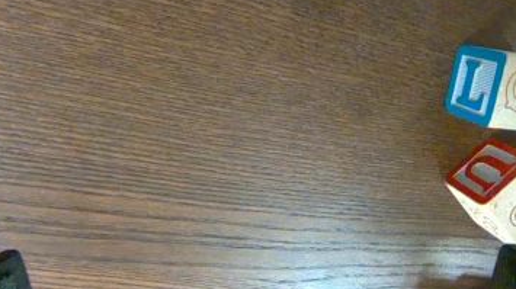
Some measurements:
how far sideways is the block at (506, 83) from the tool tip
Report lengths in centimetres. right by 9.3 centimetres
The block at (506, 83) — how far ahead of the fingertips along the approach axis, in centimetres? roughly 9.5 centimetres
